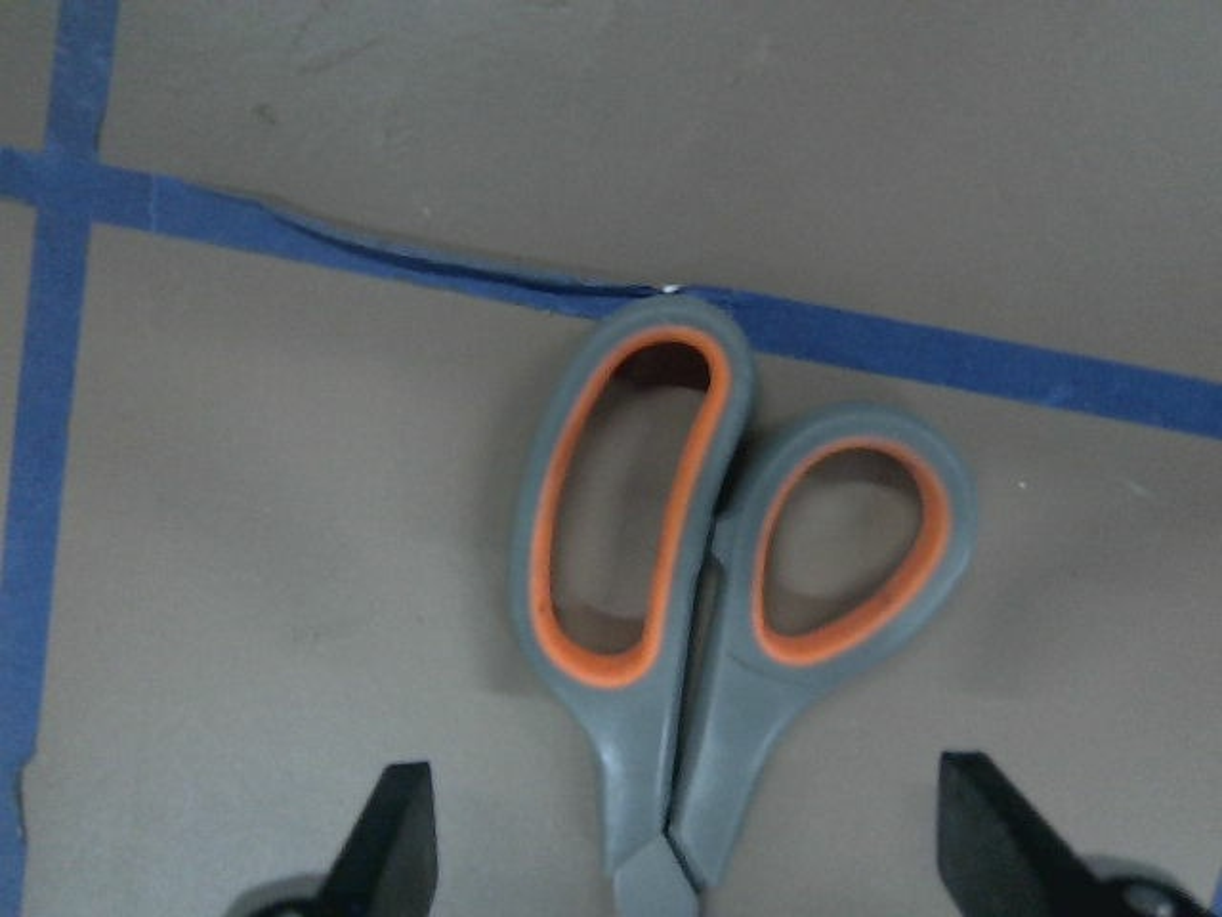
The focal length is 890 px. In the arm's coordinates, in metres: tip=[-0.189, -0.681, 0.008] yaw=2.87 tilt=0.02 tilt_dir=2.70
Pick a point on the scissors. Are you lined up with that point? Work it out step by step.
Scissors: at (673, 812)
Where the gripper would land: (680, 779)
Gap right in the image: about -0.001 m
Gap up in the image: about -0.008 m
Image right, in the arm's axes = (cos(yaw), sin(yaw)) = (cos(2.87), sin(2.87)) = (-0.963, 0.268)
Image up, in the arm's axes = (-sin(yaw), cos(yaw)) = (-0.268, -0.963)
Move = gap right * image right + gap up * image up = -0.001 * (-0.963, 0.268) + (-0.008) * (-0.268, -0.963) = (0.003, 0.007) m
Target = tip + move = (-0.189, -0.681) + (0.003, 0.007) = (-0.186, -0.674) m
Distance to move = sqrt(0.003^2 + 0.007^2) = 0.008 m
Lined up (within 0.02 m)? 0.008 < 0.02, so yes
